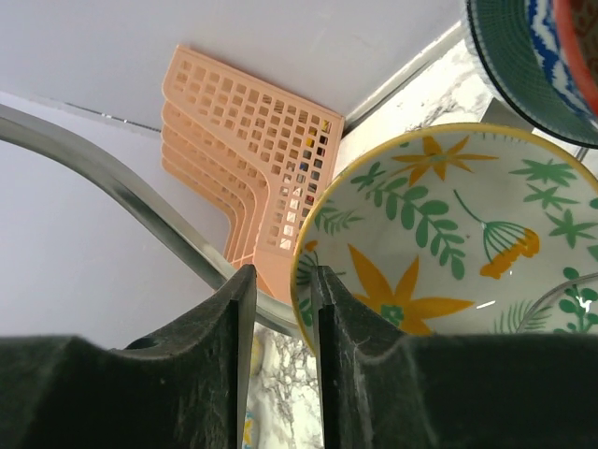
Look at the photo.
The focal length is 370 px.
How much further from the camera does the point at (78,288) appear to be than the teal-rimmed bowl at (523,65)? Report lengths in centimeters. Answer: Close to 62.2 centimeters.
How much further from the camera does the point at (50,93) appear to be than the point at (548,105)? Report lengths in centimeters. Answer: Close to 63.3 centimeters.
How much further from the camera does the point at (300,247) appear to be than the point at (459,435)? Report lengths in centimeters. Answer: Close to 11.5 centimeters.
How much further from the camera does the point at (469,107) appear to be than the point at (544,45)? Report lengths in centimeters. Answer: Close to 22.1 centimeters.
